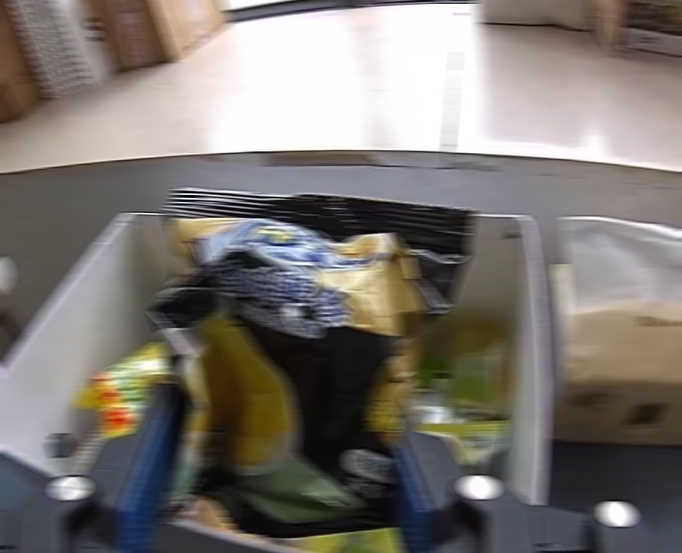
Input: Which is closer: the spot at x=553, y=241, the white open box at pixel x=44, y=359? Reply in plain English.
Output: Pretty sure it's the white open box at pixel x=44, y=359.
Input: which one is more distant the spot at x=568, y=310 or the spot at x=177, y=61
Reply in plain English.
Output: That's the spot at x=177, y=61.
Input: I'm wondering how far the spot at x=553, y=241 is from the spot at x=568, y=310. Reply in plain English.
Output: Close to 0.098 meters.
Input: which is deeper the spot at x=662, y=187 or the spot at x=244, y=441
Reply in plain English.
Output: The spot at x=662, y=187 is the more distant one.
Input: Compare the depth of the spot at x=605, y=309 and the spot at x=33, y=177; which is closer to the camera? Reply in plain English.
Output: Pretty sure it's the spot at x=605, y=309.
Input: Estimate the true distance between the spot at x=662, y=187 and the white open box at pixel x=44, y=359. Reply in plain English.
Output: Best guess: 0.462 meters.
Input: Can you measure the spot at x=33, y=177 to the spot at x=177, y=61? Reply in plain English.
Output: approx 0.317 meters
